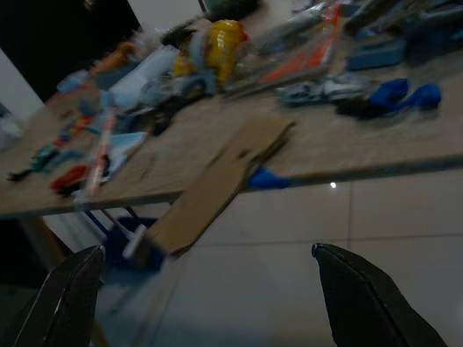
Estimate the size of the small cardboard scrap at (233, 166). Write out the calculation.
True span ~ 15.4 cm
Edge pixels: (160, 248), (280, 115)
Apparent span = sqrt((280 - 160)**2 + (248 - 115)**2) = 179 px
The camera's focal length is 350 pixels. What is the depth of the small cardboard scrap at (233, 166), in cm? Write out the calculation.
Distance = focal length * true span / apparent span = 350 * 15.4 / 179 = 30.1 cm
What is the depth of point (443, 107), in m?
0.227
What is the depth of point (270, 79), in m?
0.377
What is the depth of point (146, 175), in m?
0.369
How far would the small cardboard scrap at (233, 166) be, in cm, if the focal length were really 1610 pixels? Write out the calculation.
Distance = focal length * true span / apparent span = 1610 * 15.4 / 179 = 138.5 cm
